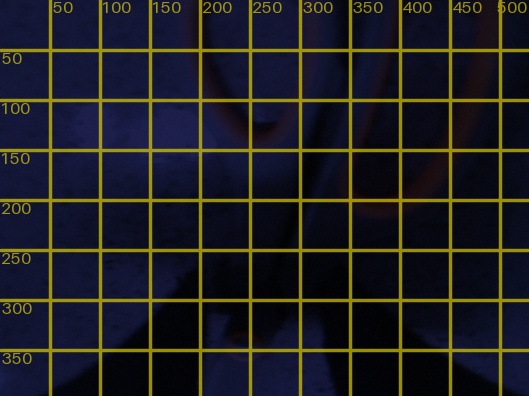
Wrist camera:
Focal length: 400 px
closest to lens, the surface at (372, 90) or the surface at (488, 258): The surface at (372, 90)
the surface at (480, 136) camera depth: 3.6 in
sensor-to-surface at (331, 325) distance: 4.0 in
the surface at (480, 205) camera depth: 4.0 in
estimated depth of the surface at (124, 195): 4.2 in
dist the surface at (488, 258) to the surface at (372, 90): 2.3 in
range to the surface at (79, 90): 3.8 in
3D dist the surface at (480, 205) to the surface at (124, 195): 3.6 in
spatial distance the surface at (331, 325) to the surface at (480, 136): 2.2 in
